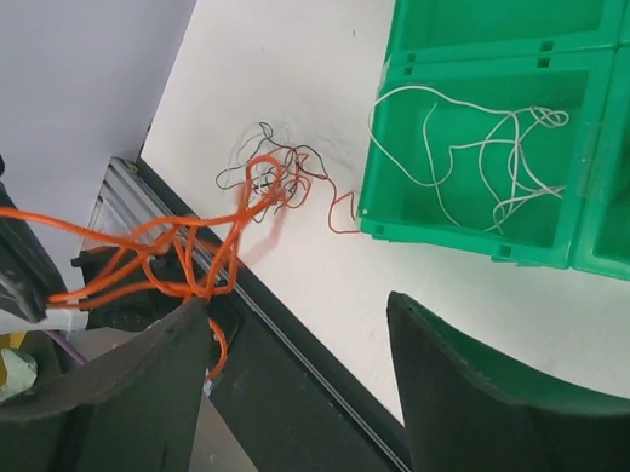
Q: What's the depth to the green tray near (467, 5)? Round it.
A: roughly 38 cm
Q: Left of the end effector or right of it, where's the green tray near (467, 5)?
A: right
